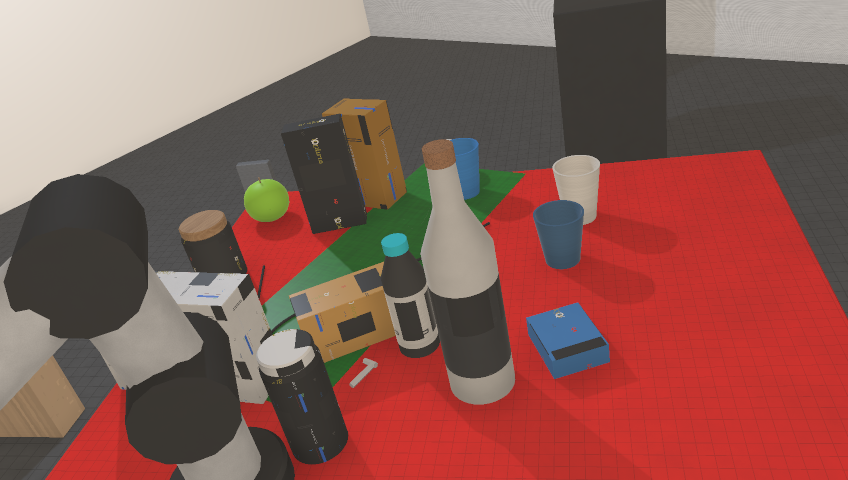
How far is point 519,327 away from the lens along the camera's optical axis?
883 mm

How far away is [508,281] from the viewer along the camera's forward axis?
3.180 ft

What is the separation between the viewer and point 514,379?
0.802 meters

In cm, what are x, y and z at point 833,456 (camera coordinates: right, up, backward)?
(37.8, -20.0, -64.6)

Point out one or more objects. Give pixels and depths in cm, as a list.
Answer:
- cup (560,237): 93.3 cm
- hex key (364,372): 85.6 cm

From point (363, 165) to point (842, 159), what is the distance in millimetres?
2296

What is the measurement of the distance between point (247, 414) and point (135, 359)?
27.5cm

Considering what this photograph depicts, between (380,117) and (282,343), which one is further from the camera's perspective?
(380,117)

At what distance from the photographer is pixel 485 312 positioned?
721 mm

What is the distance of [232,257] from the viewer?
1073mm

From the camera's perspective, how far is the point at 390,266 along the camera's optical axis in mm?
812

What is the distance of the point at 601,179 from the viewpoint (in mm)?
1161

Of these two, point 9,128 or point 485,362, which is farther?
point 9,128

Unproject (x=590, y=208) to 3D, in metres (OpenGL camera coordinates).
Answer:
(0.247, 0.047, -1.040)

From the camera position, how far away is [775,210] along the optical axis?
39.11 inches

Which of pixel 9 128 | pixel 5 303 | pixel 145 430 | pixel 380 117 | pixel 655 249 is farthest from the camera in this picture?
pixel 9 128

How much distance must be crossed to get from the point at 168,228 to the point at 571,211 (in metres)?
2.709

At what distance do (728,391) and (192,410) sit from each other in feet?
1.756
